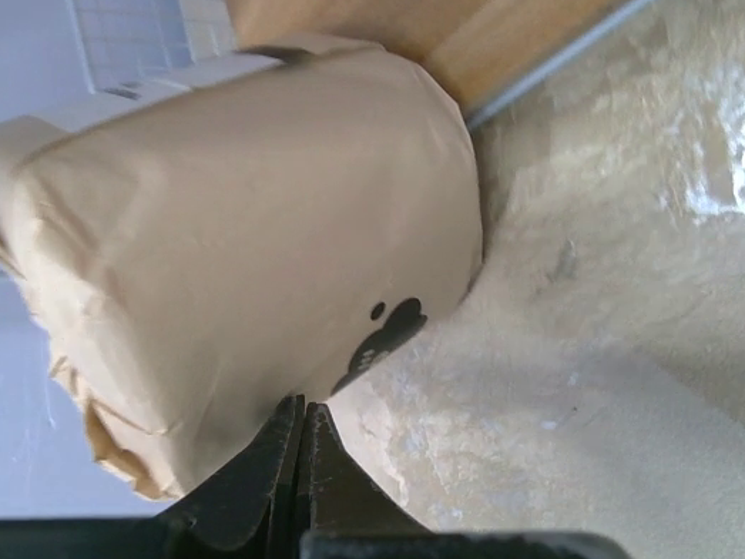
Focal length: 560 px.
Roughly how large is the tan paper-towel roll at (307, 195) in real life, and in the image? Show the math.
Real size ≈ 11.6 cm
Opposite edges: (47, 330), (460, 116)
Apparent size = √((460 - 47)² + (330 - 116)²) = 465 px
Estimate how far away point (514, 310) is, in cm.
17.5
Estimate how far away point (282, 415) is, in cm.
12.7
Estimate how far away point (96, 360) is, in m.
0.113
